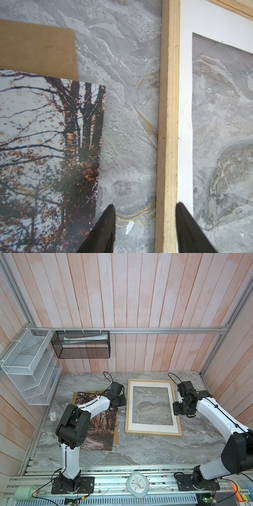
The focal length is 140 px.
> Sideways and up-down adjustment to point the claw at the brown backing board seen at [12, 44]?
11cm left and 10cm up.
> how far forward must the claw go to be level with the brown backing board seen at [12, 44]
8cm.
